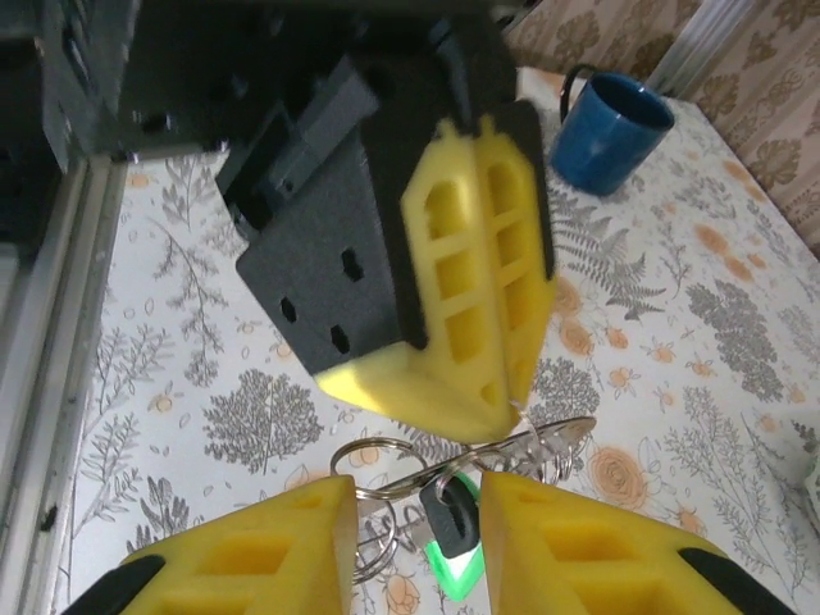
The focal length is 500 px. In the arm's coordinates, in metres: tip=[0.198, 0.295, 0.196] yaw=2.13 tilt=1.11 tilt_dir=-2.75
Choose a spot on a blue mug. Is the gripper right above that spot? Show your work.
Blue mug: at (616, 122)
Spot straight below the gripper: (296, 610)
Error right in the image ≈ 0.219 m
Error up in the image ≈ 0.362 m
Image right, in the arm's axes = (cos(yaw), sin(yaw)) = (cos(2.13), sin(2.13)) = (-0.531, 0.848)
Image up, in the arm's axes = (-sin(yaw), cos(yaw)) = (-0.848, -0.531)
Move = error right · image right + error up · image up = 0.219 · (-0.531, 0.848) + 0.362 · (-0.848, -0.531) = (-0.423, -0.007) m
Goal = tip + move = (0.198, 0.295) + (-0.423, -0.007) = (-0.225, 0.288) m
Length of the move = √((-0.423)² + (-0.007)²) = 0.423 m
Lined up (within 0.02 m)? 0.423 ≥ 0.02, so no
